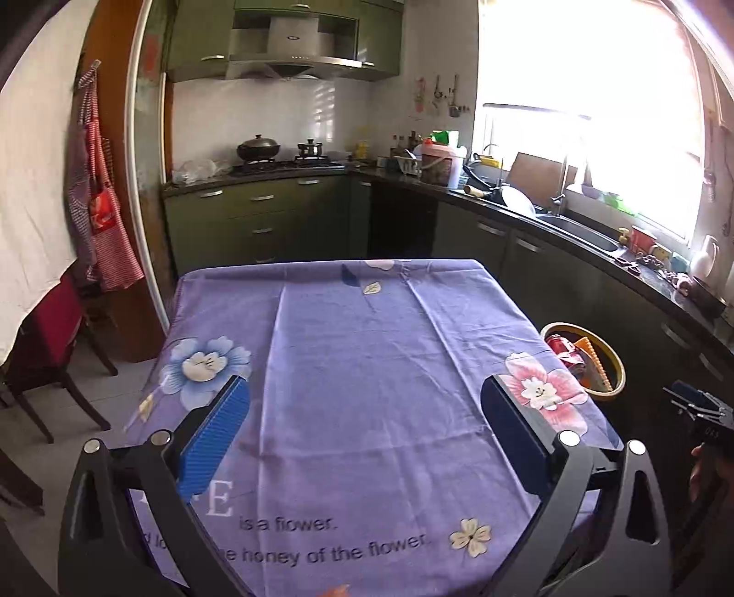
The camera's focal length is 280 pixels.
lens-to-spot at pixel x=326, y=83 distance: 183.0 cm
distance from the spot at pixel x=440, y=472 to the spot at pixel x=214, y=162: 211.5 cm
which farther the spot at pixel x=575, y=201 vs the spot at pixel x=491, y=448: the spot at pixel x=575, y=201
